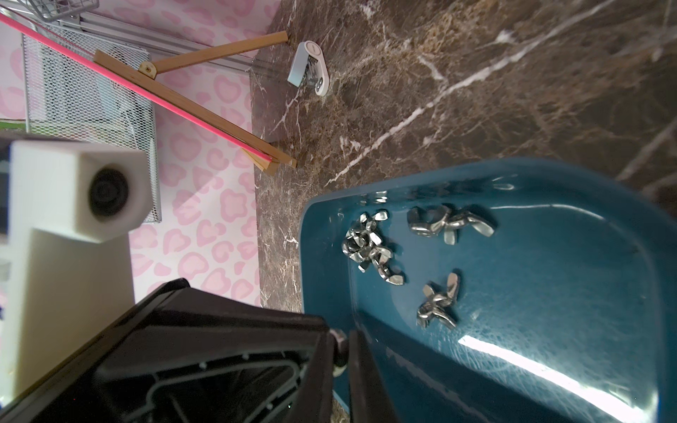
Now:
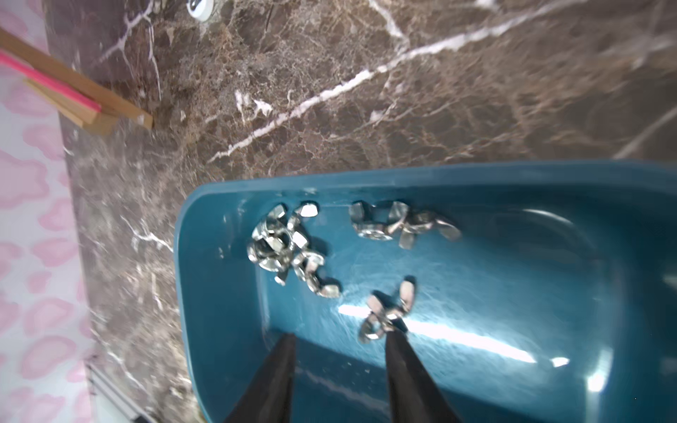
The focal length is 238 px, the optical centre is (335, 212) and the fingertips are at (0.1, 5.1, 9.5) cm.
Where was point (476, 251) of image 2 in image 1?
[512, 245]
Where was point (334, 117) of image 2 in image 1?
[398, 145]
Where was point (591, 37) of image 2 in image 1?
[603, 43]
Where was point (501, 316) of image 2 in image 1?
[540, 309]
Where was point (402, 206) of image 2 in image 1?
[445, 208]
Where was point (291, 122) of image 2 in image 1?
[372, 152]
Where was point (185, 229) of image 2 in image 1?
[305, 226]
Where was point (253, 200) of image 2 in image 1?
[346, 209]
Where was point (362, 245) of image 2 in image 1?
[420, 244]
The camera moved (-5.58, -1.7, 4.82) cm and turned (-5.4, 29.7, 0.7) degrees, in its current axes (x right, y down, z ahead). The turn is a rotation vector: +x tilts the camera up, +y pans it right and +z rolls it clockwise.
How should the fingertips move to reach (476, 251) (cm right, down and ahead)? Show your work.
Match in image 1: (512, 245)
Lens distortion: small
Without the rotation = (512, 245) rotated by (5.4, -29.7, -0.7) degrees = (364, 217)
Shift in x = 364 - 476 = -112 px
Pixels from centre = 364 - 335 = 29 px
Depth = (focal length * move right - pixels from centre * move ahead) / shift = (238 * (-5.58) - 29 * 4.82) / (-112) = (-1328.04 - 139.78) / (-112) = -1467.82 / (-112) = 13.1 cm
Right of the camera: about 7.8 cm
Down from the camera: about 2.0 cm
Offset = (right, down, depth) - fingertips = (7.8, 2.0, 13.1) - (0.1, 5.1, 9.5) = (7.7, -3.1, 3.6) cm
Between the fingers? no
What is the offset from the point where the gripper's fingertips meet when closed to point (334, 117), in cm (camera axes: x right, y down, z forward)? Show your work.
Match in image 1: (398, 145)
Lens distortion: small
Without the rotation = (398, 145) rotated by (5.4, -29.7, -0.7) degrees = (271, 120)
Shift in x = 271 - 334 = -63 px
Pixels from centre = 271 - 335 = -64 px
Depth = (focal length * move right - pixels from centre * move ahead) / shift = (238 * (-5.58) - (-64) * 4.82) / (-63) = (-1328.04 - (-308.48)) / (-63) = -1019.56 / (-63) = 16.2 cm
Right of the camera: about -0.1 cm
Down from the camera: about -6.0 cm
Offset = (right, down, depth) - fingertips = (-0.1, -6.0, 16.2) - (0.1, 5.1, 9.5) = (-0.2, -11.1, 6.7) cm
Between the fingers? no
